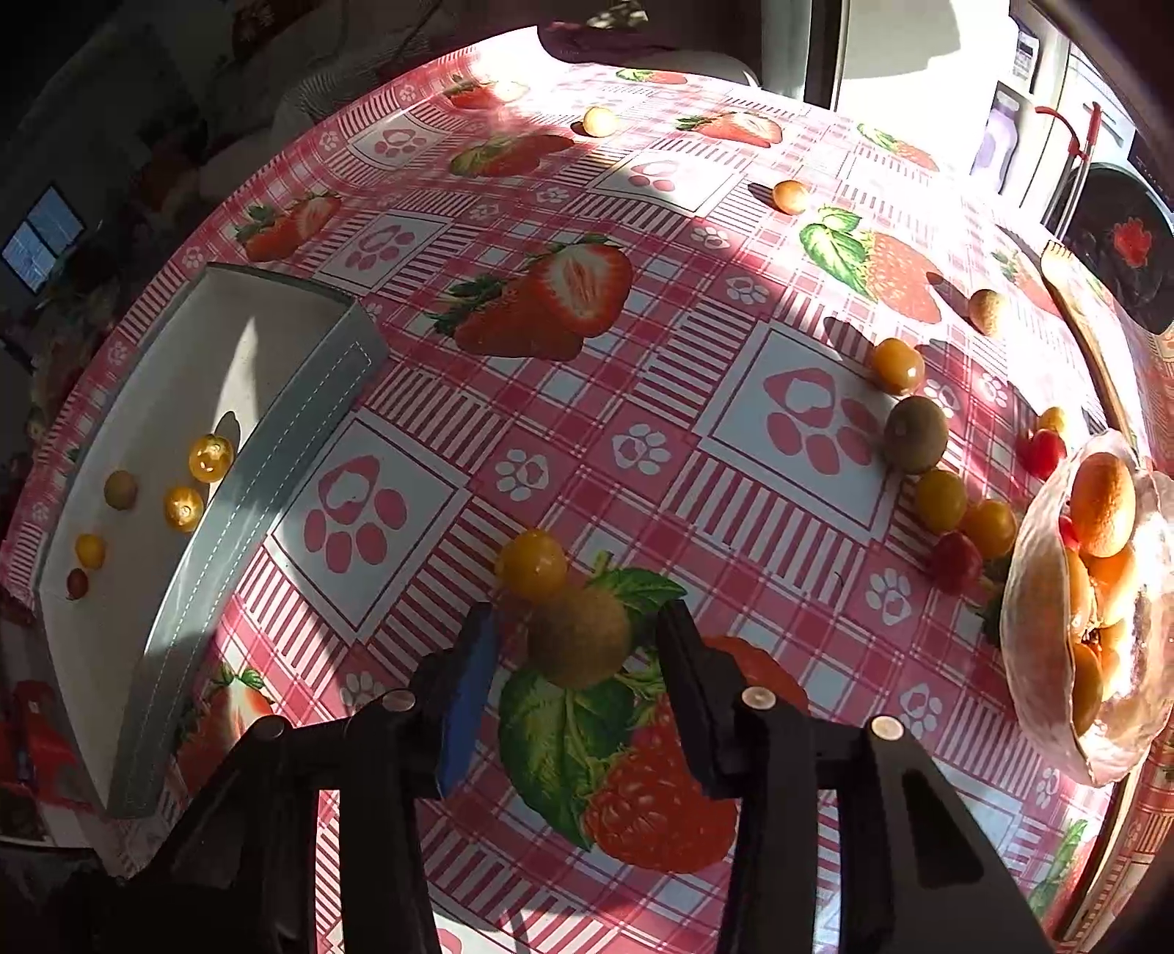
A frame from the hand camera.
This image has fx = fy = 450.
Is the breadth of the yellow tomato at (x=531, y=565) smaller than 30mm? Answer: Yes.
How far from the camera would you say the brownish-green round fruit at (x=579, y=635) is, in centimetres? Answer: 11.6cm.
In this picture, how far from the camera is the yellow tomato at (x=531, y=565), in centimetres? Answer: 12.2cm.
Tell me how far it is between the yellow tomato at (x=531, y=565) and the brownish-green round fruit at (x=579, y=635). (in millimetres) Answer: 23mm.
